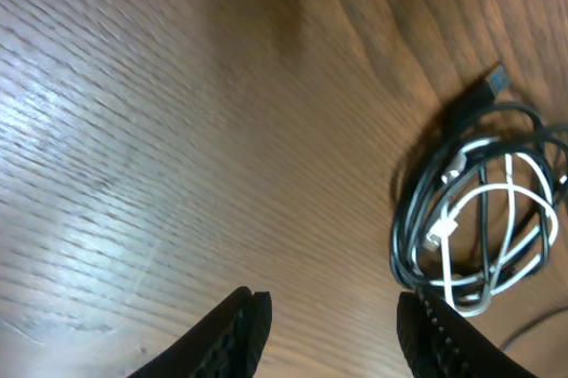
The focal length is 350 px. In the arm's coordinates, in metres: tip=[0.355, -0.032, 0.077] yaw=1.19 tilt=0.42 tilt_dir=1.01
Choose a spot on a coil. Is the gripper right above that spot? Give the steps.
Coil: at (490, 217)
Spot straight below the gripper: (258, 167)
Error right in the image ~ 0.159 m
Error up in the image ~ -0.070 m
Image right, in the arm's axes = (cos(yaw), sin(yaw)) = (cos(1.19), sin(1.19)) = (0.372, 0.928)
Image up, in the arm's axes = (-sin(yaw), cos(yaw)) = (-0.928, 0.372)
Move = error right * image right + error up * image up = 0.159 * (0.372, 0.928) + (-0.070) * (-0.928, 0.372) = (0.124, 0.122) m
New position = tip + move = (0.355, -0.032) + (0.124, 0.122) = (0.479, 0.090) m
Distance to move = sqrt(0.124**2 + 0.122**2) = 0.174 m
Lined up (within 0.02 m)? 0.174 >= 0.02, so no
